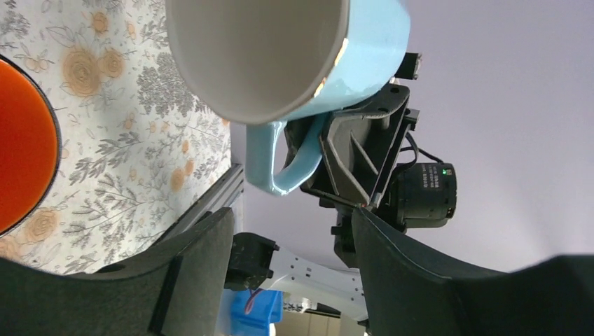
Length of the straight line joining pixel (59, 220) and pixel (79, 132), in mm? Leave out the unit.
84

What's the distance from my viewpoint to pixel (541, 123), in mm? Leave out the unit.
620

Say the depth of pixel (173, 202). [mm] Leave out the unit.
469

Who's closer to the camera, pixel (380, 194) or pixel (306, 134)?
pixel (306, 134)

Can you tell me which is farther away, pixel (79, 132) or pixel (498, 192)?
pixel (498, 192)

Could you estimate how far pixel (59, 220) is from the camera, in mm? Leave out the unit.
273

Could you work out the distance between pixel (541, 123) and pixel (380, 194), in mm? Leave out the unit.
611

